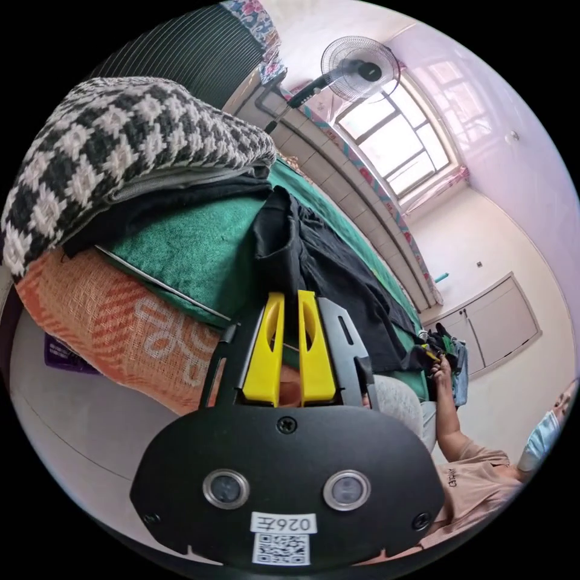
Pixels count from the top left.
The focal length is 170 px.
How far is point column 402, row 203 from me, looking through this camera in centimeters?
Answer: About 354 centimetres.
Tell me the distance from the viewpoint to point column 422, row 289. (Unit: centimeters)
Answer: About 269 centimetres.
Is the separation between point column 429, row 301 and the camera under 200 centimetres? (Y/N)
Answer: N
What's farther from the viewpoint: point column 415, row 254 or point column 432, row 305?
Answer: Point column 432, row 305 sits farther back.
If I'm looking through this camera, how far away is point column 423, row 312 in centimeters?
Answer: 305 centimetres from the camera.
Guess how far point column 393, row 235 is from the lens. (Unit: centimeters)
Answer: Estimated at 196 centimetres.
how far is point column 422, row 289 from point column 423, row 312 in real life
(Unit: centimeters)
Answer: Approximately 71 centimetres.
